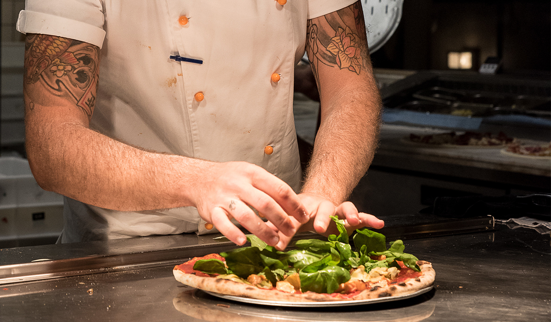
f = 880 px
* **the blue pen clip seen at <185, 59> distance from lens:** 4 feet
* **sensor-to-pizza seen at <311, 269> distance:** 3 feet
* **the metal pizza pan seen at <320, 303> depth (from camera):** 3 feet
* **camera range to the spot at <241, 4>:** 4 feet
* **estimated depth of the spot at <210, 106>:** 4 feet
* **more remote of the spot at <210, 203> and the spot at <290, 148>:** The spot at <290, 148>
